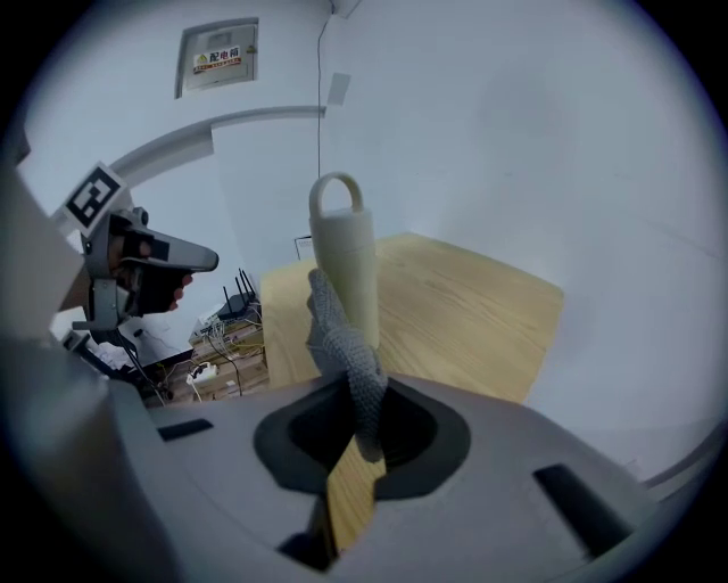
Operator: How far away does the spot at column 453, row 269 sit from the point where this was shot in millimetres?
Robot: 415 mm
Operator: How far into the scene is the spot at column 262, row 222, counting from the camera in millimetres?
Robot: 922 mm
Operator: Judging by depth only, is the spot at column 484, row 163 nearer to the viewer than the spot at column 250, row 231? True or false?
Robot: True
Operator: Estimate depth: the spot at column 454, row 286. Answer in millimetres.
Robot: 351 mm
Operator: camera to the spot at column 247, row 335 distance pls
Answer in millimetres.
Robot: 953 mm
